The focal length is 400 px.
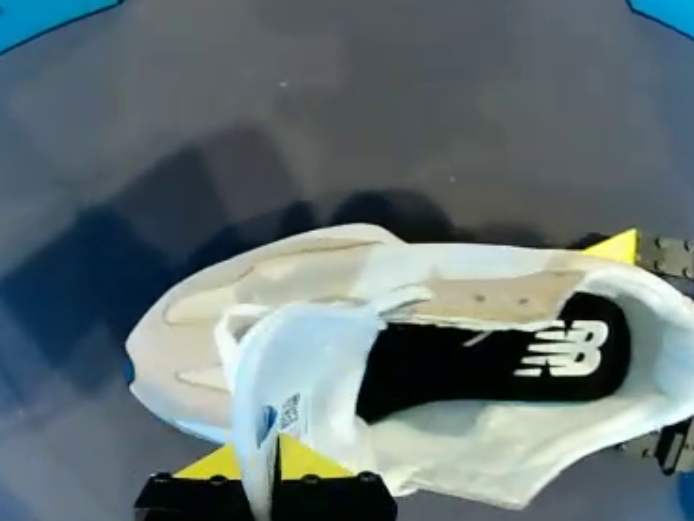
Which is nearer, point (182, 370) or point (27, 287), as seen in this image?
point (182, 370)

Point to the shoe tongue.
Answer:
(280, 370)

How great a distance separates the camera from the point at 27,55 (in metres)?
0.211

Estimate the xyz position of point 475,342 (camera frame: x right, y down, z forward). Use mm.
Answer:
(64, 38, 185)

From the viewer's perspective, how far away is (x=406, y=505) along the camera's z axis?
22.5 cm

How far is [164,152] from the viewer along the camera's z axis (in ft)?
0.710

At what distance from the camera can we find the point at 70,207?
21.6 cm

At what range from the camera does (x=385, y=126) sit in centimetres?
21.9

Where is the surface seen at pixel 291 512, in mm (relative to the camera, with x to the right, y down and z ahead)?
(-10, 54, 72)

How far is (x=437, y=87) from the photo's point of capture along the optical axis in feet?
0.717

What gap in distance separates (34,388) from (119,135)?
201 mm

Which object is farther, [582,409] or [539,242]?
[539,242]

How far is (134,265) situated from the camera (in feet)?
0.715

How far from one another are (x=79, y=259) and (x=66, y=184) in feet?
0.177

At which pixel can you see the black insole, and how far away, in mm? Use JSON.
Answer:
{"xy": [477, 360], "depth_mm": 184}

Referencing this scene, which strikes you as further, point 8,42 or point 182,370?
point 8,42

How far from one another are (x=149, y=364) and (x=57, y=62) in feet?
0.794

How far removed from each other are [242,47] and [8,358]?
0.289 m

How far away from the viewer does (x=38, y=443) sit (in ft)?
0.720
